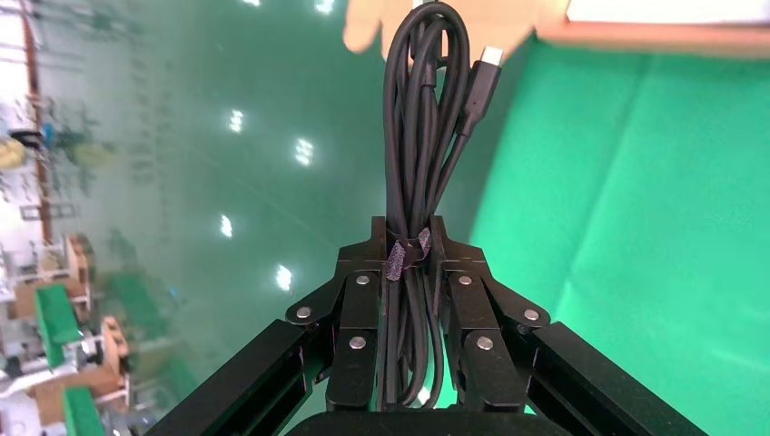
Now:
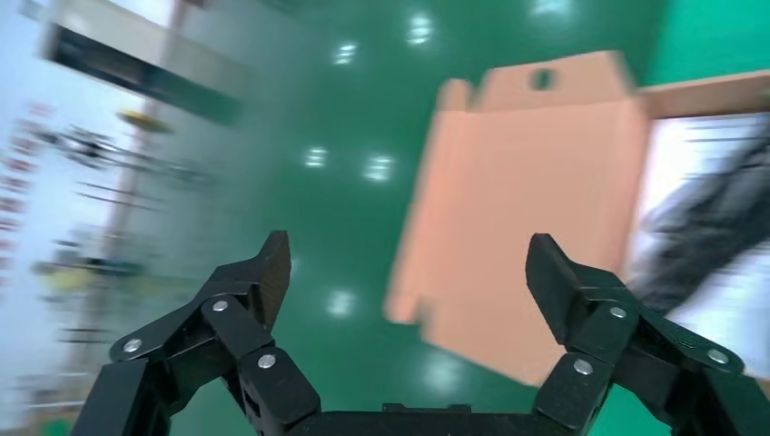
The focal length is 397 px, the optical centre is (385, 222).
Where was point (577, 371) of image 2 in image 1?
on the gripper
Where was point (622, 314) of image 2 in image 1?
on the gripper
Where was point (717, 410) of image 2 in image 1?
on the gripper
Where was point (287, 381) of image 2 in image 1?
on the gripper
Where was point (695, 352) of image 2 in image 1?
on the gripper
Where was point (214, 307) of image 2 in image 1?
on the gripper
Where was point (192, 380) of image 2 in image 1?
on the gripper
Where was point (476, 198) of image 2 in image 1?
out of view
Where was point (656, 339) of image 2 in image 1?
on the gripper
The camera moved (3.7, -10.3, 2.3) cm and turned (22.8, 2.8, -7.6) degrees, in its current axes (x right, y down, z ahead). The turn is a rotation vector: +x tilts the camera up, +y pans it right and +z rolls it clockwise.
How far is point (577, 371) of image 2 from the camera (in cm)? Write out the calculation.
In image 1: it moves with the camera, so can't triangulate
Estimated depth ~ 8.5 cm
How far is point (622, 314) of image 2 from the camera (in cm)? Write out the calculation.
In image 1: it moves with the camera, so can't triangulate
Estimated depth ~ 10.5 cm
